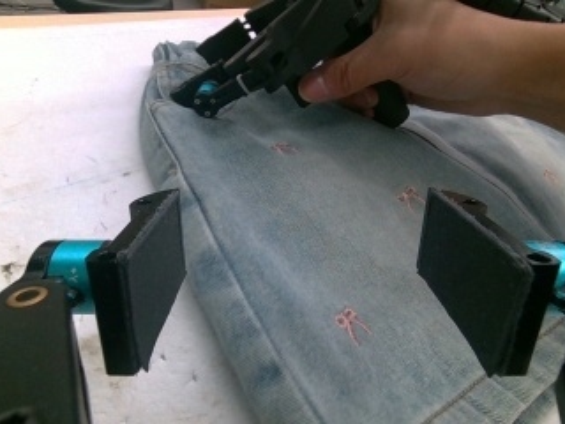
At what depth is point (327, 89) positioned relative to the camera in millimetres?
220

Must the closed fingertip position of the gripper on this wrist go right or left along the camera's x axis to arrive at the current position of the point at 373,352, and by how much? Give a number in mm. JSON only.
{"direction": "right", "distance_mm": 31}

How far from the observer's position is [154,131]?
21.6 centimetres

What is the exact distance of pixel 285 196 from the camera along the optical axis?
20.4 centimetres

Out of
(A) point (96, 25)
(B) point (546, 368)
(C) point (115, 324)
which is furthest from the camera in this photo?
(A) point (96, 25)

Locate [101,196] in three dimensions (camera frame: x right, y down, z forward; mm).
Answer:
(-92, -8, 192)

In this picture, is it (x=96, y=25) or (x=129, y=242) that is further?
(x=96, y=25)

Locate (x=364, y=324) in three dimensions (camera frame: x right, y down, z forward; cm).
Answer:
(3.5, 4.8, 16.5)

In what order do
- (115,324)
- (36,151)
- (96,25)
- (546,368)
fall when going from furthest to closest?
(96,25), (36,151), (546,368), (115,324)

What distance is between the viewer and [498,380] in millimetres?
159

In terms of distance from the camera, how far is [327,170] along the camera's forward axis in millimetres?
228

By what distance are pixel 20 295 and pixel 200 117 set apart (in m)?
0.18

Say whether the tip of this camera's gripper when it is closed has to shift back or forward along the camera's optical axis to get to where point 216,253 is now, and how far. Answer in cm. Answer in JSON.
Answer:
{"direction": "forward", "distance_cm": 5.4}

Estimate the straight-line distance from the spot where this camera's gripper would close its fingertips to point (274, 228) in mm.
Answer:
76

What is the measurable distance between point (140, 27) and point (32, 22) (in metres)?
0.09

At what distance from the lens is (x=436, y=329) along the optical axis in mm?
173

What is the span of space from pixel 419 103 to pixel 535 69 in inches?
2.53

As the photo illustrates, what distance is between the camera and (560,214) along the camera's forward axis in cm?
25.5

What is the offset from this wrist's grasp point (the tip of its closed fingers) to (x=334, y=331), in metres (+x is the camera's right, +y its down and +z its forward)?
(0.016, 0.047, 0.047)

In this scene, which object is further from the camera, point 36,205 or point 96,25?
point 96,25

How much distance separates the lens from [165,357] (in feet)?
0.46

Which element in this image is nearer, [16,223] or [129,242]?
[129,242]

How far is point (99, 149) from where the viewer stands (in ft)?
0.71

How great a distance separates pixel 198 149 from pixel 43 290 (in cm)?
15.1

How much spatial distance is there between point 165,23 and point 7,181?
0.26 metres

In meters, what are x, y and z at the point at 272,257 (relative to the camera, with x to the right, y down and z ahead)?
(-0.005, 0.020, 0.173)

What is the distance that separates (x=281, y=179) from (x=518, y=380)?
0.14 meters
